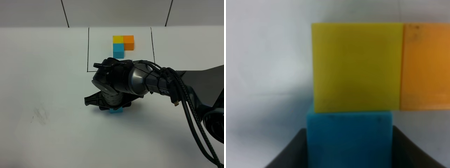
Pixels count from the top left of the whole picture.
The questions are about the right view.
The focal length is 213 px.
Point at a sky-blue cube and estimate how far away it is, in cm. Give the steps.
Pixel: (349, 138)
Endpoints: (307, 139), (391, 139)
Span in pixels = 391 - 307 = 84 px
Physical span: about 3.9 cm
Distance = focal length * physical span / span in pixels = 213 * 3.9 / 84 = 9.9 cm
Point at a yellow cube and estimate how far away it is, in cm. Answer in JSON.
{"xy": [356, 66], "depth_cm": 9.5}
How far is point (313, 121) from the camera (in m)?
0.10
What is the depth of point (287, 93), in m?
0.13
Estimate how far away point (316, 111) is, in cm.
9.6
